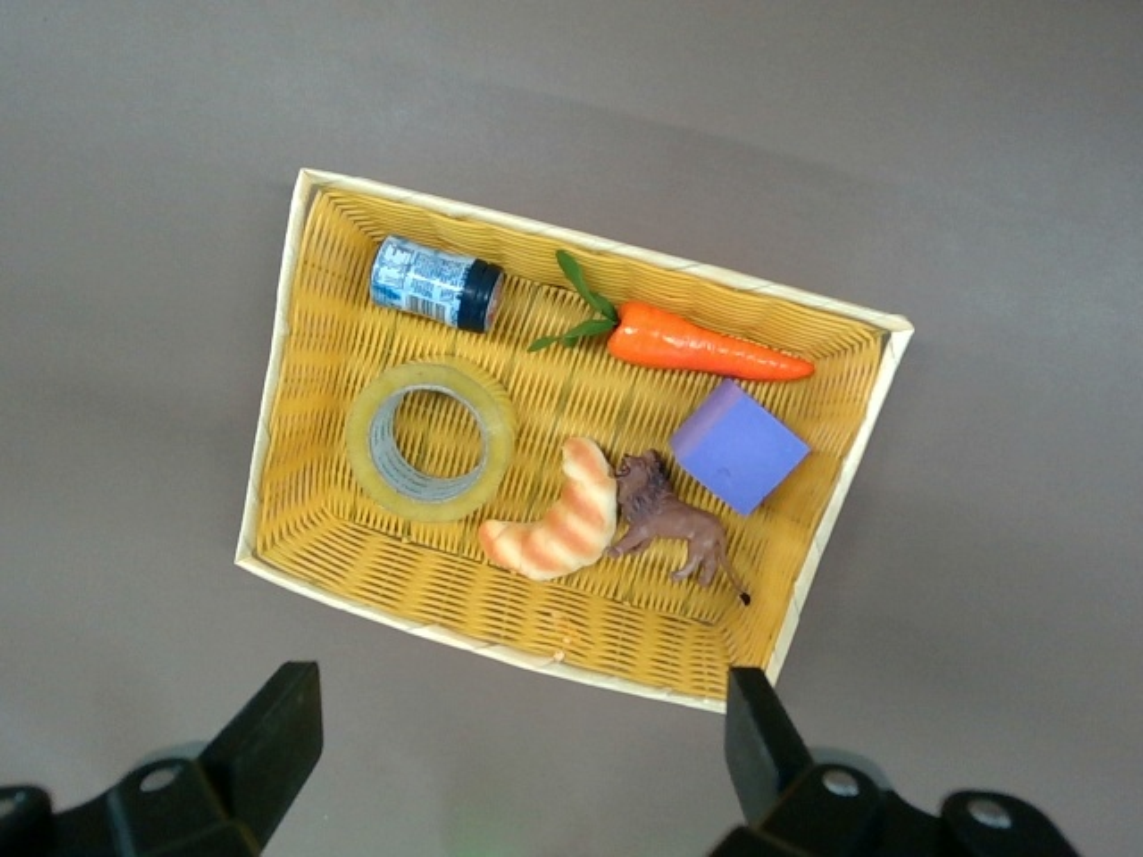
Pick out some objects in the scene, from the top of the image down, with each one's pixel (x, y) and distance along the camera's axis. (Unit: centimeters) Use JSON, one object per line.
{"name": "blue cylindrical container", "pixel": [454, 290], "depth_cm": 44.2}
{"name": "orange toy carrot", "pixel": [643, 334], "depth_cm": 45.4}
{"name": "purple block", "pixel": [731, 443], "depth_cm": 43.9}
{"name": "yellow tape roll", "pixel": [375, 461], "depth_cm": 47.3}
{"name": "brown lion figurine", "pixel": [649, 504], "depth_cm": 48.4}
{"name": "yellow wicker basket", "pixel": [308, 527], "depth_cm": 51.7}
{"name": "toy croissant", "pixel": [579, 527], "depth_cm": 48.5}

